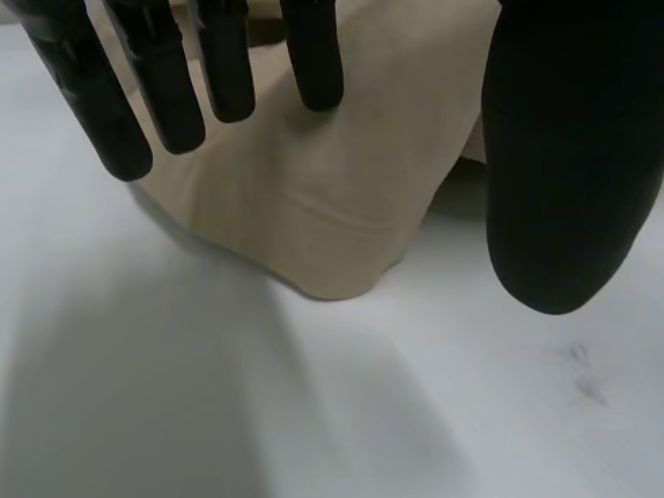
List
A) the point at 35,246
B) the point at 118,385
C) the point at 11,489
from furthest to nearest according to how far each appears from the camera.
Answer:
the point at 35,246 → the point at 118,385 → the point at 11,489

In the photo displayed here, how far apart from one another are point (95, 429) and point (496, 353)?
229mm

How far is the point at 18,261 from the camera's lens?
350 mm

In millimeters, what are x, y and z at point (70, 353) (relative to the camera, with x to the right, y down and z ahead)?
(-154, 62, 305)

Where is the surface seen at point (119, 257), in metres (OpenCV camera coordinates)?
(-0.147, 0.006, 0.360)

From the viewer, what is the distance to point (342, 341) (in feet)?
1.056

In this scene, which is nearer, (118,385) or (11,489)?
(11,489)

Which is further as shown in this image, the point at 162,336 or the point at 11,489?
the point at 162,336

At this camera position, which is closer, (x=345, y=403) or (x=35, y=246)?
(x=345, y=403)

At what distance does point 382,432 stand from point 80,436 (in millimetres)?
158

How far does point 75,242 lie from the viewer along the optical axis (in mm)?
367

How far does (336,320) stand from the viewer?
13.08 inches

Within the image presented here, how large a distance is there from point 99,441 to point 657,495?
0.277 m

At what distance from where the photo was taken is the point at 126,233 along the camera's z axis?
377 mm

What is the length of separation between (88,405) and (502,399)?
0.227 meters

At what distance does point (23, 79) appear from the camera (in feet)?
1.662

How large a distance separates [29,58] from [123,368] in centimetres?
40.5

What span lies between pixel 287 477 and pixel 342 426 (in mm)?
39

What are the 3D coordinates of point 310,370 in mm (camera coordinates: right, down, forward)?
(-13, 70, 307)

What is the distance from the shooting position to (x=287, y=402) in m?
0.293

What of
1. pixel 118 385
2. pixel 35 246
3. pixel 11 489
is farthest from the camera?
pixel 35 246

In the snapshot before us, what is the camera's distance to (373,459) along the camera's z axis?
27.3 cm

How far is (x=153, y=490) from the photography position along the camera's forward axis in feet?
0.835
